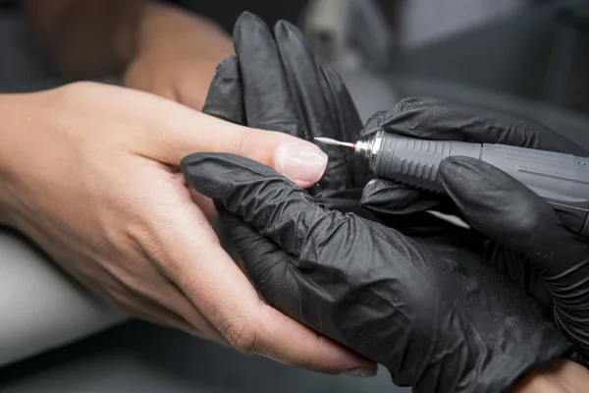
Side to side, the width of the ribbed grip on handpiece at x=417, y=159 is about 0.6 inches.
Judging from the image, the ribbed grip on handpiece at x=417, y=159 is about 1.4 inches long.
